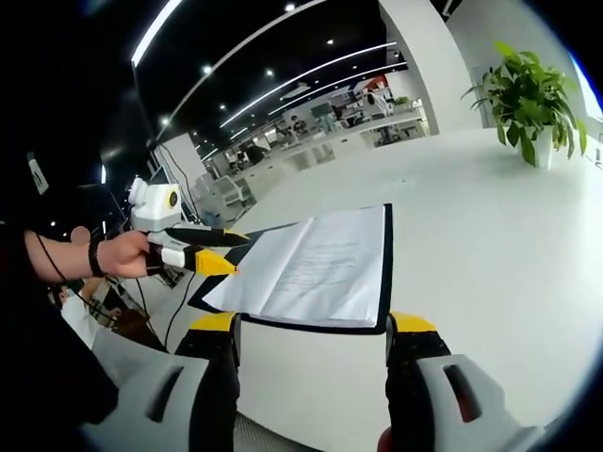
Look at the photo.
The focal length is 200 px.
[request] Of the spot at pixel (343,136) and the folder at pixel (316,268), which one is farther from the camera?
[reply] spot at pixel (343,136)
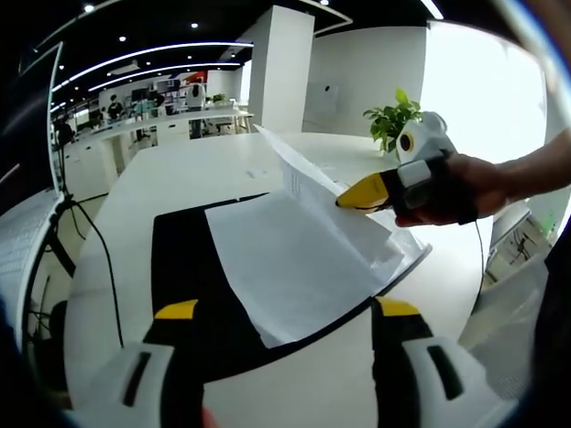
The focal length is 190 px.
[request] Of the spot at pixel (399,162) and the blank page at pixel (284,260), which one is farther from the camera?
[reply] spot at pixel (399,162)
